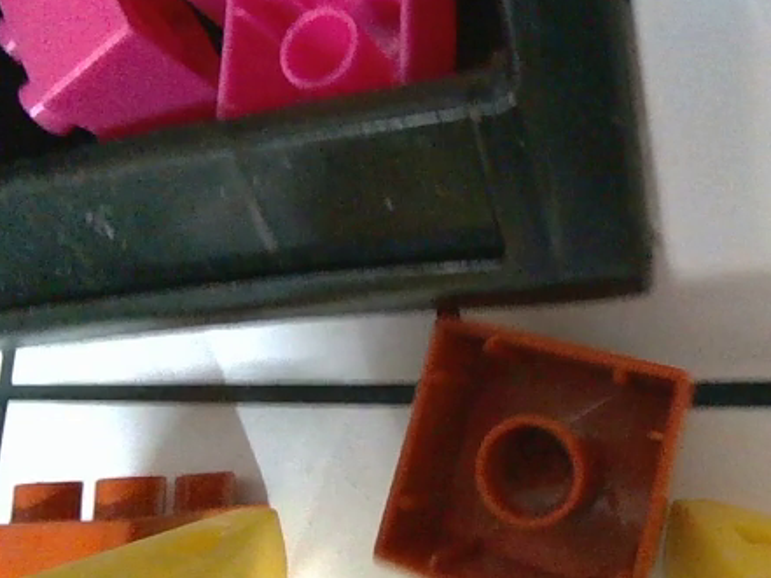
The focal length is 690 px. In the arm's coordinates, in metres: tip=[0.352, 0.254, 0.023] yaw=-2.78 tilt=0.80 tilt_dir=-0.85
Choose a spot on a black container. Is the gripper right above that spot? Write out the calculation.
Black container: at (485, 184)
Where the gripper would land: (477, 541)
Error right in the picture: about 0.013 m
Error up in the picture: about 0.038 m
Picture right, in the arm's axes = (cos(yaw), sin(yaw)) = (cos(-2.78), sin(-2.78)) = (-0.935, -0.354)
Picture up, in the arm's axes = (-sin(yaw), cos(yaw)) = (0.354, -0.935)
Move = error right * picture right + error up * picture up = 0.013 * (-0.935, -0.354) + 0.038 * (0.354, -0.935) = (0.001, -0.040) m
Goal = tip + move = (0.352, 0.254) + (0.001, -0.040) = (0.353, 0.214) m
Length of the move = sqrt(0.001^2 + (-0.040)^2) = 0.040 m
Lined up (within 0.02 m)? 0.040 >= 0.02, so no
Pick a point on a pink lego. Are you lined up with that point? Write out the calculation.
Pink lego: at (119, 61)
Where the gripper would land: (477, 541)
Error right in the picture: about -0.050 m
Error up in the picture: about 0.074 m
Picture right, in the arm's axes = (cos(yaw), sin(yaw)) = (cos(-2.78), sin(-2.78)) = (-0.935, -0.354)
Picture up, in the arm's axes = (-sin(yaw), cos(yaw)) = (0.354, -0.935)
Move = error right * picture right + error up * picture up = -0.050 * (-0.935, -0.354) + 0.074 * (0.354, -0.935) = (0.073, -0.051) m
Goal = tip + move = (0.352, 0.254) + (0.073, -0.051) = (0.425, 0.203) m
Length of the move = sqrt(0.073^2 + (-0.051)^2) = 0.089 m
Lined up (within 0.02 m)? 0.089 >= 0.02, so no
